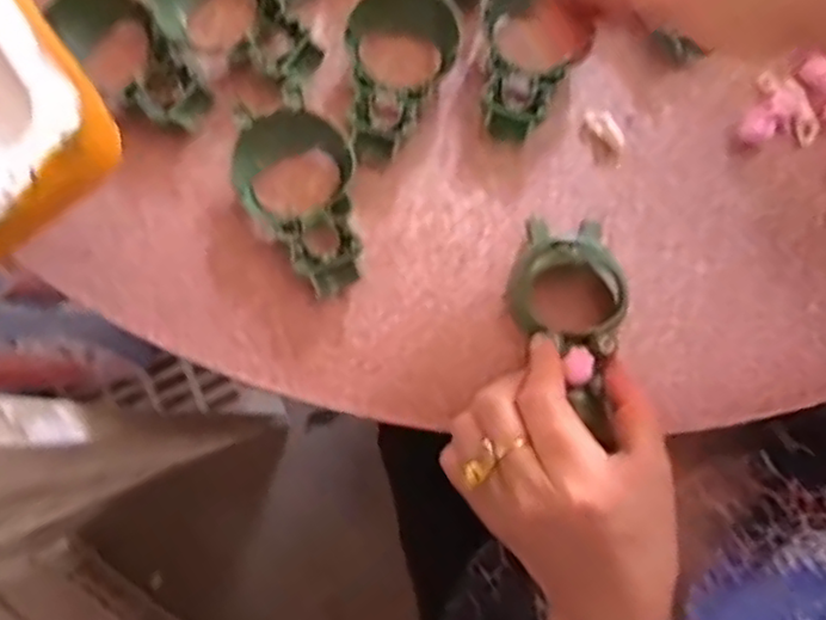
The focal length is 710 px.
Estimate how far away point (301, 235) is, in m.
0.347
